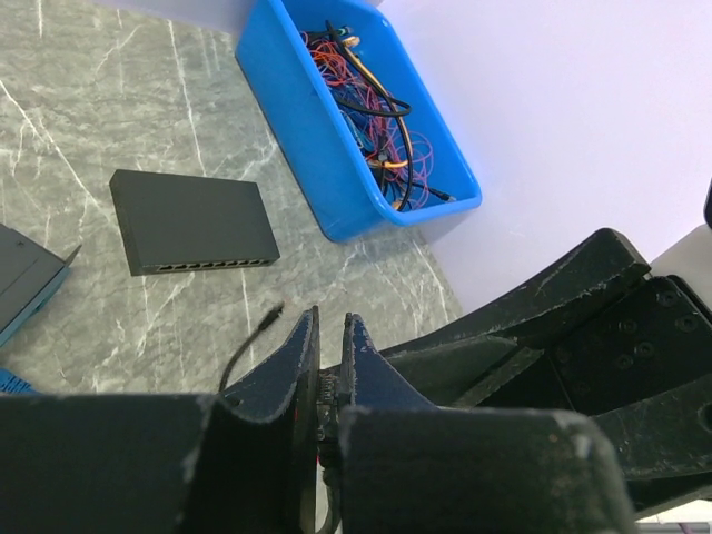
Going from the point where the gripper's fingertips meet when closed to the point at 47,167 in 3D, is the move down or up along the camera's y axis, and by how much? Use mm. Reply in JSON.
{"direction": "up", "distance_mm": 110}

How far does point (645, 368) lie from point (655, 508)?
43mm

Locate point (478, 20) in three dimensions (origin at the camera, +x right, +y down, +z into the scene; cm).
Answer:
(19.9, -39.9, 69.1)

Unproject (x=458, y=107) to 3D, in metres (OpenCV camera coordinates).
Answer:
(0.178, -0.277, 0.740)

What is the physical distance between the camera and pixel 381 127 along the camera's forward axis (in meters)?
0.724

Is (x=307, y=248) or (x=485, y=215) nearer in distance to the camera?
(x=307, y=248)

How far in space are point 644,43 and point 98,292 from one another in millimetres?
725

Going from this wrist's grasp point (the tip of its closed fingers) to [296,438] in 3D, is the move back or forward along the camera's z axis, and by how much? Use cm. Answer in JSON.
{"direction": "back", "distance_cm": 9.3}

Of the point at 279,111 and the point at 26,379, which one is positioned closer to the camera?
the point at 26,379

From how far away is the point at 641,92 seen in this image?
59.7 centimetres

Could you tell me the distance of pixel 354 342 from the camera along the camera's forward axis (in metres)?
0.113

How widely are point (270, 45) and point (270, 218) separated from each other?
0.760 ft

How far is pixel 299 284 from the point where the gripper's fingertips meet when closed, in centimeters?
39.3

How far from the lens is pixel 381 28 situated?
2.491ft

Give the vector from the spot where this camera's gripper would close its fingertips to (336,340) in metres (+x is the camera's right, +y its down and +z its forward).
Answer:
(0.001, 0.001, -0.035)

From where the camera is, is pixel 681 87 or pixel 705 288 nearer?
pixel 705 288

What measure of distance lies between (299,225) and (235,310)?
0.168 m

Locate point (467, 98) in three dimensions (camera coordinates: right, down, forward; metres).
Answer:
(0.190, -0.288, 0.728)

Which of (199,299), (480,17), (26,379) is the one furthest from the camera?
(480,17)

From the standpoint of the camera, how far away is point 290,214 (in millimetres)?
578

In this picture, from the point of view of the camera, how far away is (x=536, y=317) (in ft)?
0.508

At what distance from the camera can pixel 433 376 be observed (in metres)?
0.165

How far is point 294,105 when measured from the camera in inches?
22.39

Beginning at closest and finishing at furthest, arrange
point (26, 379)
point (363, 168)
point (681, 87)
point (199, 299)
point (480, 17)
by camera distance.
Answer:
point (26, 379) < point (199, 299) < point (363, 168) < point (681, 87) < point (480, 17)

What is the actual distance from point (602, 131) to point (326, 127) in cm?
41.1

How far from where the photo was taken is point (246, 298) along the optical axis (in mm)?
475

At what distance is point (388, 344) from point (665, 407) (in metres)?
0.491
